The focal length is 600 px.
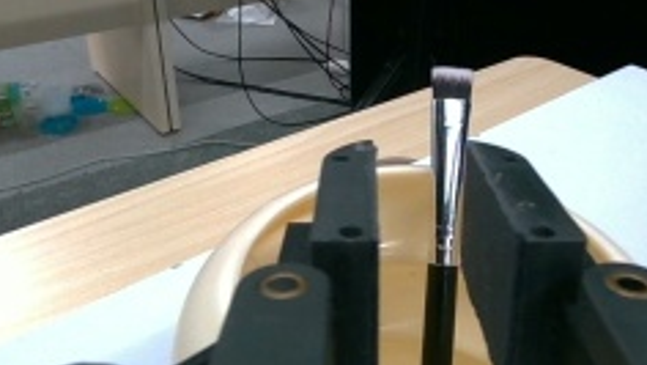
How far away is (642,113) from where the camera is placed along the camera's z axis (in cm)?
39.7

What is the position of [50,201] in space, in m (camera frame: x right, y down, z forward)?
(-0.649, 0.044, 1.483)

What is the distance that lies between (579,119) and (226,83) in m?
1.717

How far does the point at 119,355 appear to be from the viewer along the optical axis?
8.96 inches

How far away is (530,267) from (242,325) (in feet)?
0.123

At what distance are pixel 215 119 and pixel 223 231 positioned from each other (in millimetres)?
1527

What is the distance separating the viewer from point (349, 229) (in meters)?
0.081

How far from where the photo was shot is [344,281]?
0.260 feet

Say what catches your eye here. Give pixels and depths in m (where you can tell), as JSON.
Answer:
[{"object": "brush", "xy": [450, 163], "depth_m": 0.125}, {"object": "cup", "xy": [234, 275]}]

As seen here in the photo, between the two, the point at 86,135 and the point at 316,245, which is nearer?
the point at 316,245

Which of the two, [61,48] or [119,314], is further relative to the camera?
[61,48]

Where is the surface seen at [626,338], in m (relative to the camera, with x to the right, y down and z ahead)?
(0.031, 0.016, 0.060)

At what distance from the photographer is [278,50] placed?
2239 millimetres

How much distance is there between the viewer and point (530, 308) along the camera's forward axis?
78mm

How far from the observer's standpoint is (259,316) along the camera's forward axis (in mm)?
66

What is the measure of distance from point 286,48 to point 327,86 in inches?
14.22

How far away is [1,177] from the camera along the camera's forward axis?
156.6 centimetres
